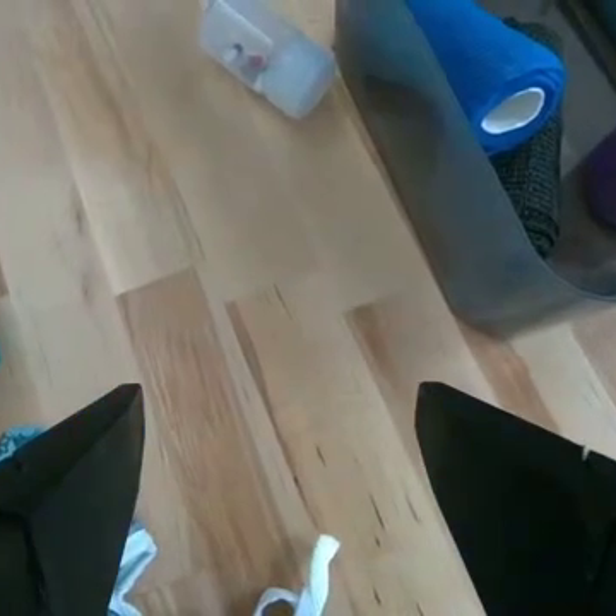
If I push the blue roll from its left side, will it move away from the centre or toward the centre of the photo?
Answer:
Away from the centre.
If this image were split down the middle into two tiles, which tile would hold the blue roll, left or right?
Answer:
Right.
